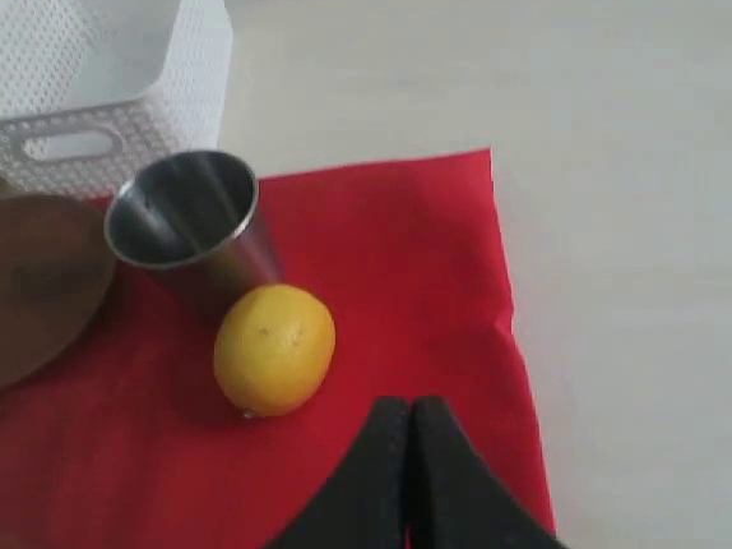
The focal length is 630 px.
Operator: The red cloth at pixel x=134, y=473, relative to the gripper: left side or right side? Format: JSON
Robot: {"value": "left"}
Operator: hmm, the yellow lemon... left of my hand or right? Format: JSON
Robot: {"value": "left"}
Operator: What lateral offset separates the cup from the gripper's fingertips? Report lengths in centimetres. Format: JSON Positive means left.
Robot: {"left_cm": 12.5}
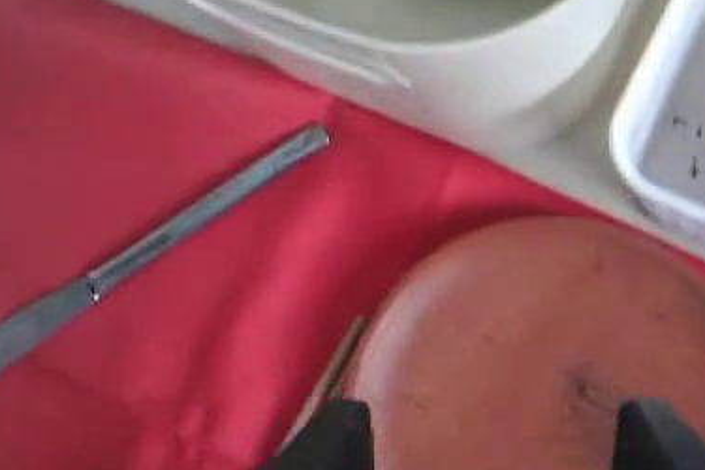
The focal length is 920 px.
Operator: The red cloth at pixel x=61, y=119, relative to the gripper: left side or right side? Format: JSON
Robot: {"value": "left"}
